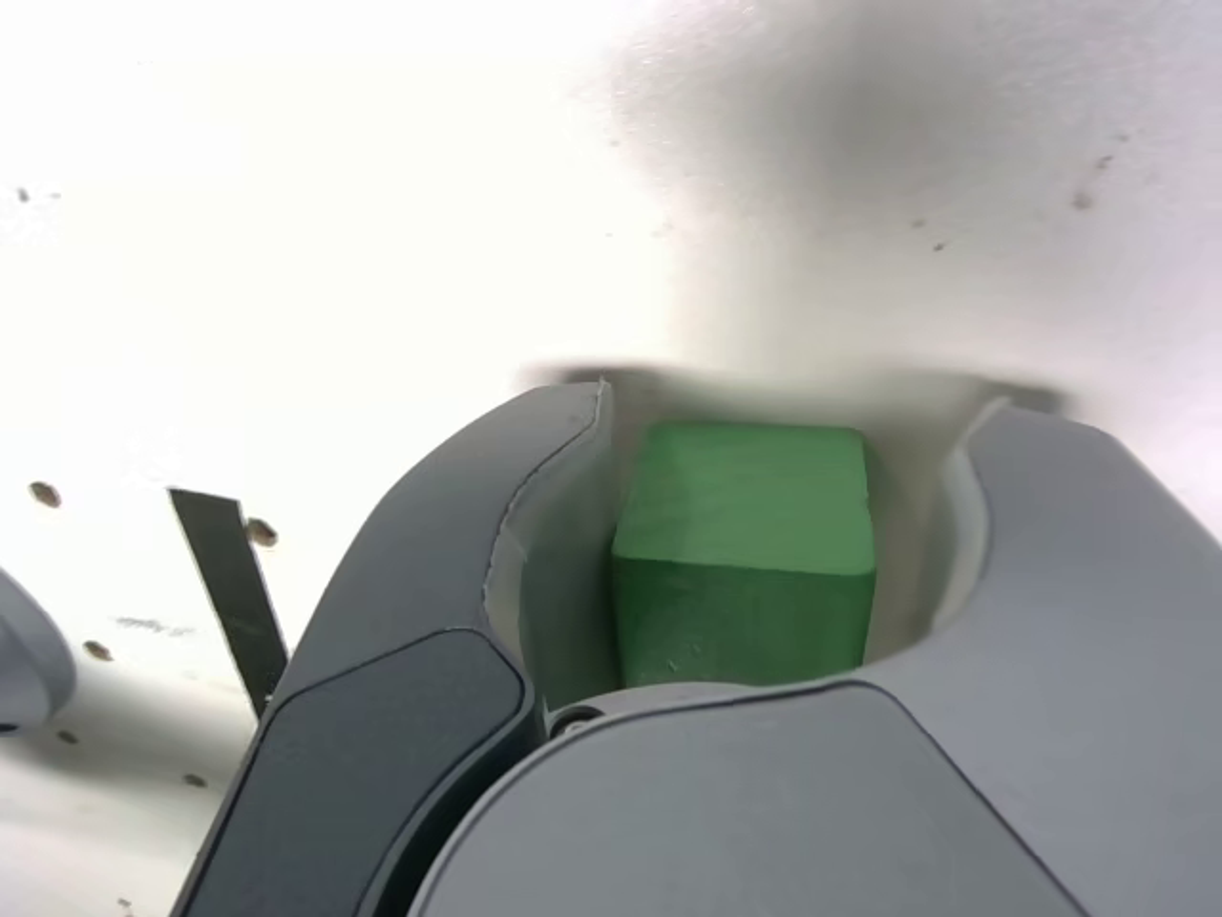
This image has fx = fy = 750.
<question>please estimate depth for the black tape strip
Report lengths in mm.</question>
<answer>198 mm</answer>
